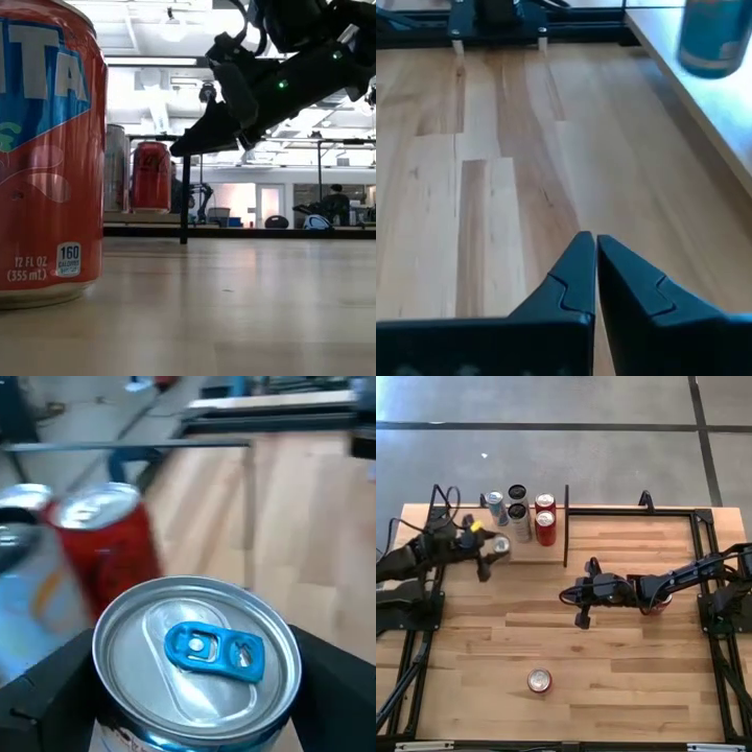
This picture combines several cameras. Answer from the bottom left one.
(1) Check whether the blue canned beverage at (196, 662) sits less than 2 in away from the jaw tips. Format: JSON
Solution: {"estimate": true}
